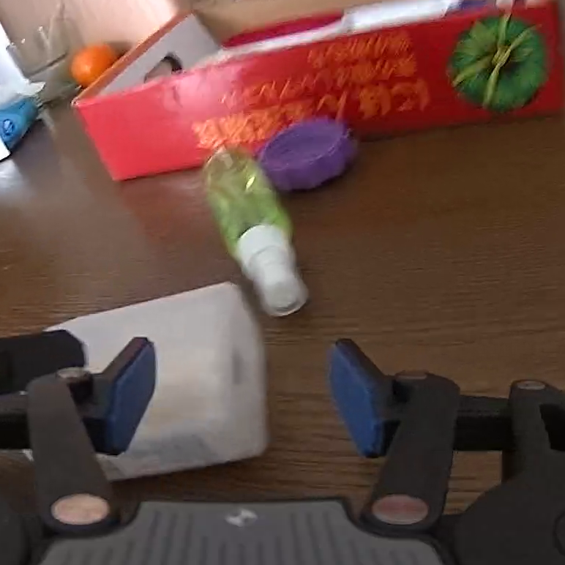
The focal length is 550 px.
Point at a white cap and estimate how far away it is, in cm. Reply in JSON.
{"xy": [263, 249], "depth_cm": 23.6}
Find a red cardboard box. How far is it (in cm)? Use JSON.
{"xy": [491, 61], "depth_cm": 26.9}
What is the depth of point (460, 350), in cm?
18.3
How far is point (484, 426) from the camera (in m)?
0.084
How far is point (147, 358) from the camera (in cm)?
12.0
